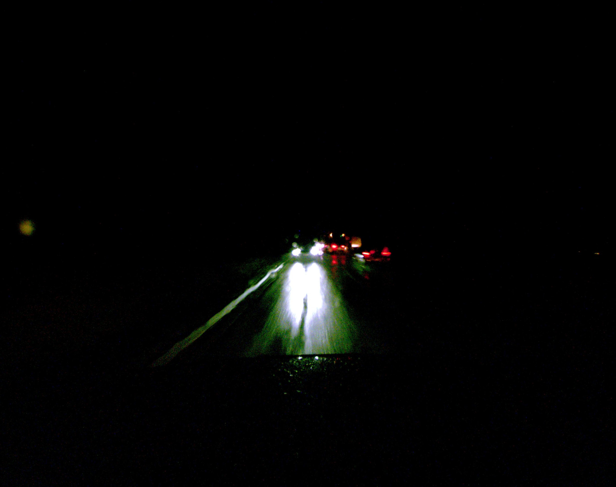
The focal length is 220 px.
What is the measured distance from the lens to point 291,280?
9652mm

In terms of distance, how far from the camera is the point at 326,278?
9.91 m

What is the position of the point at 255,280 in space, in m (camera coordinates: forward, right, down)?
(8.95, -2.24, 1.42)

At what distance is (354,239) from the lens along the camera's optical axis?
35853 mm

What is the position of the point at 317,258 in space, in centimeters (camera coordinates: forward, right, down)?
(2203, 81, 132)

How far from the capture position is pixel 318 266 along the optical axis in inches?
583

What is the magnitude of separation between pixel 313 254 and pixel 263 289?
11.9 meters

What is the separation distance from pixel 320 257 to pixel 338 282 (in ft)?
50.2

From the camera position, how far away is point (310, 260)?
65.3 ft

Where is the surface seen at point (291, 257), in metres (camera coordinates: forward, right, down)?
(22.35, -1.89, 1.20)

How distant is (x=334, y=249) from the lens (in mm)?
27593

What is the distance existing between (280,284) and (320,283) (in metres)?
1.60

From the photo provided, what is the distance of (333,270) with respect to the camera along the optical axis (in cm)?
1263

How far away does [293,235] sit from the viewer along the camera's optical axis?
2543 inches

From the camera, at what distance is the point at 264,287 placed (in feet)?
27.8
